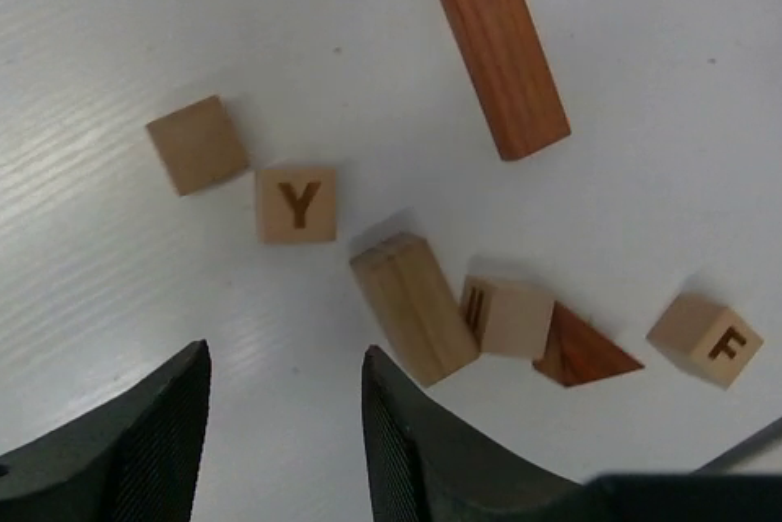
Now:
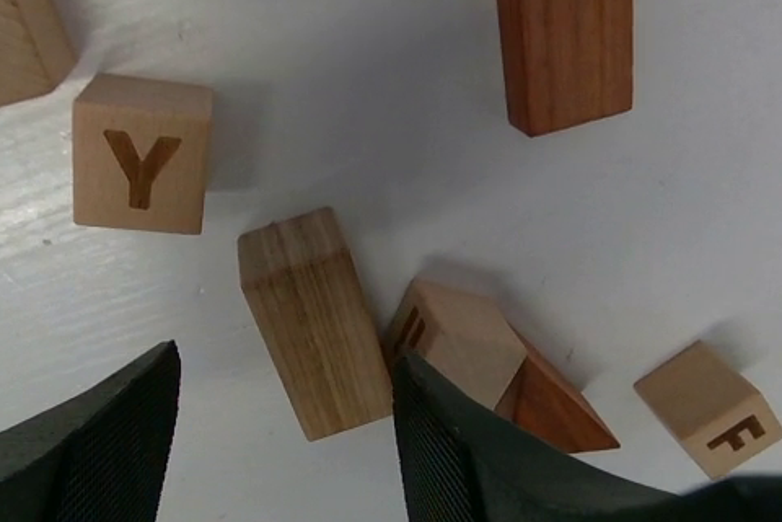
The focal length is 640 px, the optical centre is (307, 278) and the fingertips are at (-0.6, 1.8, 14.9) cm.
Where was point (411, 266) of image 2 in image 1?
[464, 264]
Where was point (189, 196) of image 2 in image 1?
[328, 216]
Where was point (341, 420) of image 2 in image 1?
[443, 366]
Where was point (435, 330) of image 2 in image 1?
[489, 303]
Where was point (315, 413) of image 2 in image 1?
[425, 363]
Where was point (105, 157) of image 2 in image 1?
[278, 200]
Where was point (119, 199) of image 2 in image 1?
[288, 224]
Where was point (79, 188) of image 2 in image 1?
[266, 218]
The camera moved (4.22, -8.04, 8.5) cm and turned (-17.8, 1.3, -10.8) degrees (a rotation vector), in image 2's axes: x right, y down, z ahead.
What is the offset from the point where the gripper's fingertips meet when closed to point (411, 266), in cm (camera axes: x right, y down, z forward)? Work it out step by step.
Same point in image 1: (464, 264)
Lens distortion: small
Corrected for the turn = (464, 264) rotated by (17.8, -1.3, 10.8) degrees = (475, 90)
Shift in y = 90 − 266 = -176 px
Pixels from centre = 90 − 278 = -188 px
Depth = (focal length × move down − pixels from centre × move ahead) / shift = (640 × (-8.04) − (-188) × 8.5) / (-176) = (-5145.6 − (-1598)) / (-176) = -3547.6 / (-176) = 20.2 cm
Right of the camera = (x − centre x) × depth / focal length = (411 − 307) × 20.2 / 640 = 3.3 cm
Down from the camera = (y − centre y) × depth / focal length = (266 − 278) × 20.2 / 640 = -0.4 cm
Offset = (right, down, depth) − fingertips = (3.3, -0.4, 20.2) − (-0.6, 1.8, 14.9) = (3.9, -2.2, 5.3) cm
Would the fingertips close on that exact spot? no
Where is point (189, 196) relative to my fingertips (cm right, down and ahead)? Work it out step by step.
Same point in image 1: (328, 216)
Lens distortion: small
Corrected for the turn = (328, 216) rotated by (17.8, -1.3, 10.8) degrees = (347, 8)
Shift in y = 8 − 196 = -188 px
Pixels from centre = 8 − 278 = -270 px
Depth = (focal length × move down − pixels from centre × move ahead) / shift = (640 × (-8.04) − (-270) × 8.5) / (-188) = (-5145.6 − (-2295)) / (-188) = -2850.6 / (-188) = 15.2 cm
Right of the camera = (x − centre x) × depth / focal length = (189 − 307) × 15.2 / 640 = -2.8 cm
Down from the camera = (y − centre y) × depth / focal length = (196 − 278) × 15.2 / 640 = -1.9 cm
Offset = (right, down, depth) − fingertips = (-2.8, -1.9, 15.2) − (-0.6, 1.8, 14.9) = (-2.2, -3.7, 0.3) cm
Would the fingertips close on that exact spot? no
